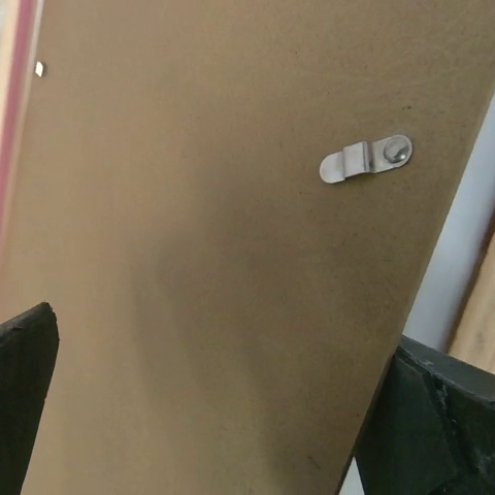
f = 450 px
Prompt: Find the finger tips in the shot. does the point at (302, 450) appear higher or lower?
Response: lower

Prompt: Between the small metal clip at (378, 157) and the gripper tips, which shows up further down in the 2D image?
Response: the gripper tips

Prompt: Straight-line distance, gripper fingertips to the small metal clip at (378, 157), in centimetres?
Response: 7.5

